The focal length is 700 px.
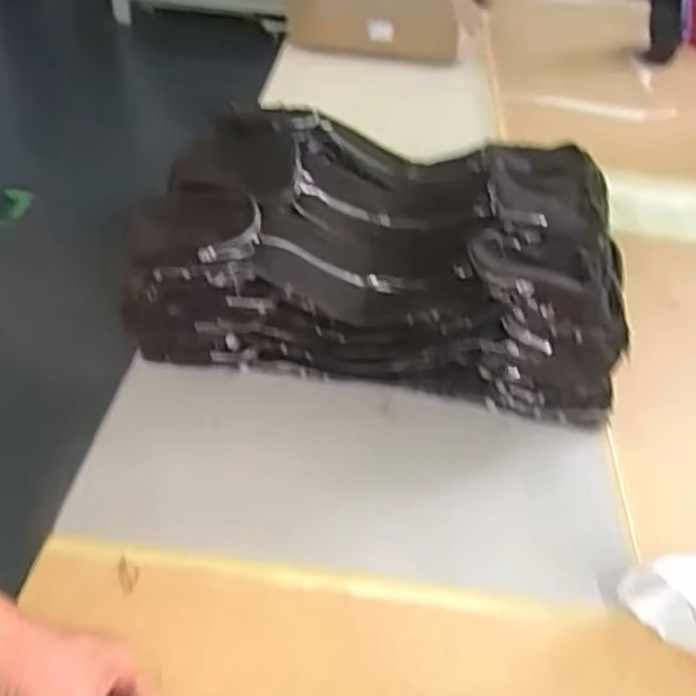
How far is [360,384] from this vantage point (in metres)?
0.781

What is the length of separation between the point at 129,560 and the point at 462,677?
295 mm

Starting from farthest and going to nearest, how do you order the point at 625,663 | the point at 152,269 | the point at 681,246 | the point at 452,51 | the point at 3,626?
the point at 452,51 > the point at 681,246 > the point at 152,269 > the point at 625,663 > the point at 3,626

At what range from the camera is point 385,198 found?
86.3 cm

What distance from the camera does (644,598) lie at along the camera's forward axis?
59.6cm

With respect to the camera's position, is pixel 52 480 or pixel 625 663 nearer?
pixel 625 663

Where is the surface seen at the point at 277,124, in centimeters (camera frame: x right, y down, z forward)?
(-8.9, -28.2, 87.6)

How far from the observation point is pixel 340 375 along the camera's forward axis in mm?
779

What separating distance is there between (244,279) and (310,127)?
0.303m

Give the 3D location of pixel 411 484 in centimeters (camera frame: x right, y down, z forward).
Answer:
(6.6, 14.2, 72.1)

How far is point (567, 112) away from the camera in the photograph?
4.213 ft

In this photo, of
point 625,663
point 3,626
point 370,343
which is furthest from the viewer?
point 370,343

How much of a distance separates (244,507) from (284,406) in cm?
12.1

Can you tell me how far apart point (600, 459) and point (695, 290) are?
0.397 m

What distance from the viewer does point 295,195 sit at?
77.3cm

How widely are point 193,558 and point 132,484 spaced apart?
10.3 cm

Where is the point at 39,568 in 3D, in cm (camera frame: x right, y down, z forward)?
(-25.5, 18.3, 57.5)

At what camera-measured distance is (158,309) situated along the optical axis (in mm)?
701

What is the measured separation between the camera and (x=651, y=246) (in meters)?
1.033

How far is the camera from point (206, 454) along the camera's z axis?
0.704 meters

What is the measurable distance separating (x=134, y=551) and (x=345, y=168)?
1.722 feet

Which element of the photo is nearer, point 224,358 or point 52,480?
point 52,480

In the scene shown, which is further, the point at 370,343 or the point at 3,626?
the point at 370,343
